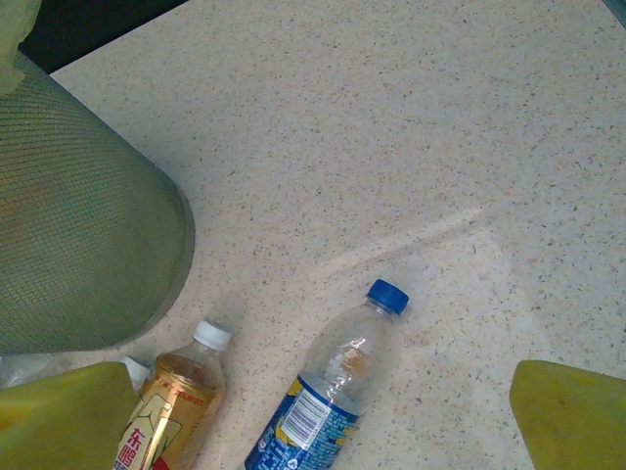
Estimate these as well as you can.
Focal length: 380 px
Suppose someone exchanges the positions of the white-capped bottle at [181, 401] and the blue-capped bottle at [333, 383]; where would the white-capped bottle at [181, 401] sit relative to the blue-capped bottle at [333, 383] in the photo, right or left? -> right
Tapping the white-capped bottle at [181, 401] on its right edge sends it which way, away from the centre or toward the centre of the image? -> away from the centre
